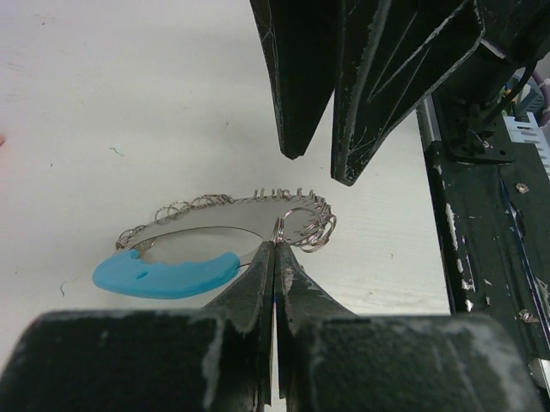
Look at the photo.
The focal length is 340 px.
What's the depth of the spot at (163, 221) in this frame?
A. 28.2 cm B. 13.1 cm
A
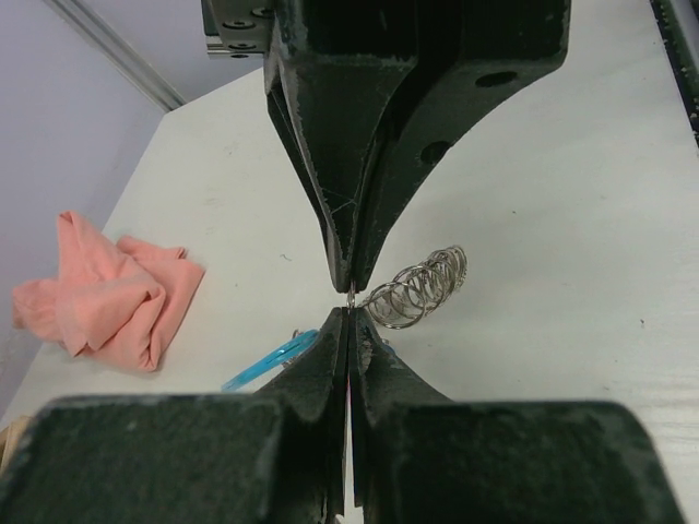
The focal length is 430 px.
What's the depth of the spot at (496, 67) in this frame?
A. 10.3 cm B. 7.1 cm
B
